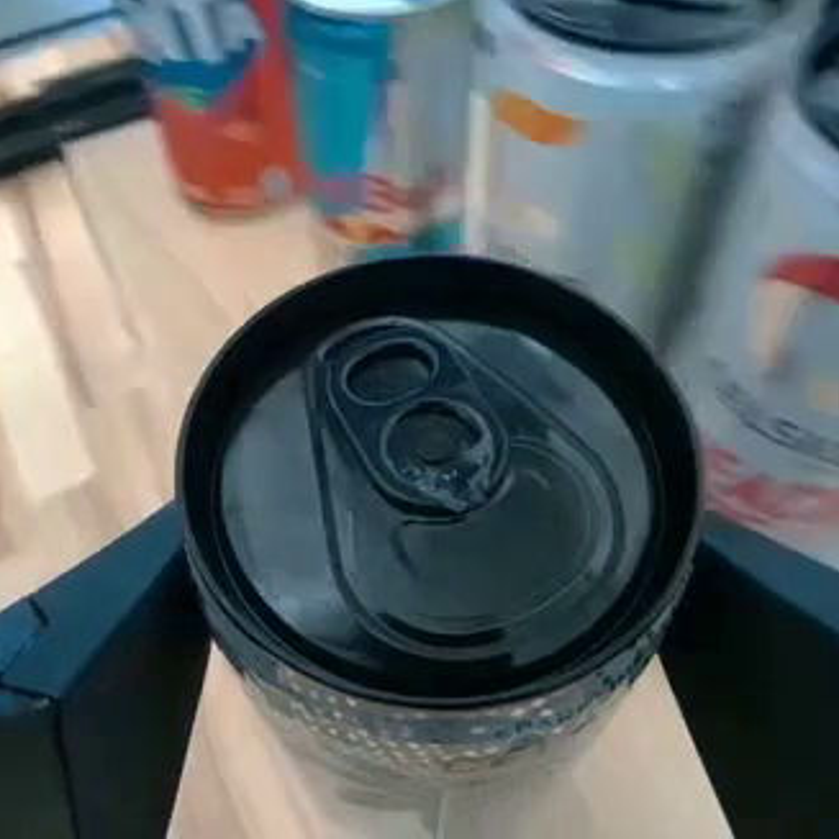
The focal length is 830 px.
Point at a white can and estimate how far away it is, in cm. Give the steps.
Pixel: (650, 21)
Opposite edges: (497, 50), (735, 152)
Size in the image = sqrt((735 - 497)^2 + (152 - 50)^2) = 259 px
Physical size: about 4.9 cm
Depth = focal length * physical size / size in the image = 830 * 4.9 / 259 = 15.7 cm
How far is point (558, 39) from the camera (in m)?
0.150
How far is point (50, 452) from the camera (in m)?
0.472
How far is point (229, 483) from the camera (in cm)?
9.1
